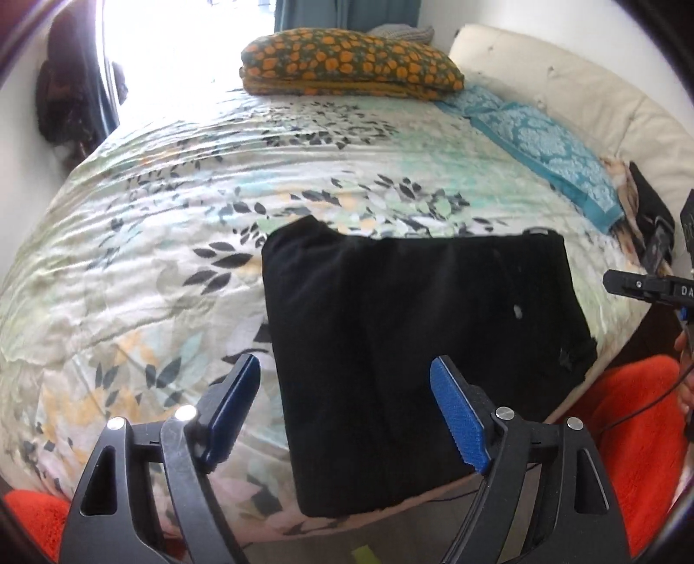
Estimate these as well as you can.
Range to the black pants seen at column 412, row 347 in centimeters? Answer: Approx. 18.6 centimeters.
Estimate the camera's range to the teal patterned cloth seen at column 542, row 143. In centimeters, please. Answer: Approx. 61.4 centimeters.
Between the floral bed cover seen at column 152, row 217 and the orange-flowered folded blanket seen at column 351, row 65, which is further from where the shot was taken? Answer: The orange-flowered folded blanket.
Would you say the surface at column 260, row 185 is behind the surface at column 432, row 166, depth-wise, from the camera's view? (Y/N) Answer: N.
